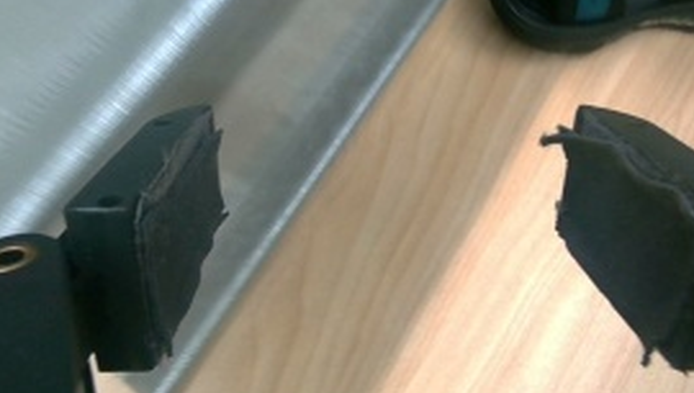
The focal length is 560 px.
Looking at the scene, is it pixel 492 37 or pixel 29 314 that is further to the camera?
pixel 492 37

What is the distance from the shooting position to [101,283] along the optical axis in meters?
0.08

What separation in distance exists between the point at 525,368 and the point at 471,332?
0.03m

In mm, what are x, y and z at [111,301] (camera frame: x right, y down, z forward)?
(-33, 15, 80)

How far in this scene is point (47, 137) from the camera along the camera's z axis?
32.9cm

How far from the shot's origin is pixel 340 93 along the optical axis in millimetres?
333

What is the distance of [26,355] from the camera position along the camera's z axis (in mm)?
59

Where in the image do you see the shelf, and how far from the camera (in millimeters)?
(3, 44), 347 millimeters

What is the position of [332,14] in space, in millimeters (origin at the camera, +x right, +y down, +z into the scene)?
(-9, -117, 350)

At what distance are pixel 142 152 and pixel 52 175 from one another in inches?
10.58

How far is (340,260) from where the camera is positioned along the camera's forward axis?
306 millimetres

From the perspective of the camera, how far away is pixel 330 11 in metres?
0.35

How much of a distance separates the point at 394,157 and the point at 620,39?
164 millimetres

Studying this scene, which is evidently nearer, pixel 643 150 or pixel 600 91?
pixel 643 150

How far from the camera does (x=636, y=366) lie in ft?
0.94

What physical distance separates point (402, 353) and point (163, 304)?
0.737 feet

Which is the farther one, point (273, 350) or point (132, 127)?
point (132, 127)

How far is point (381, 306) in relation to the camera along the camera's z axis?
0.980 ft
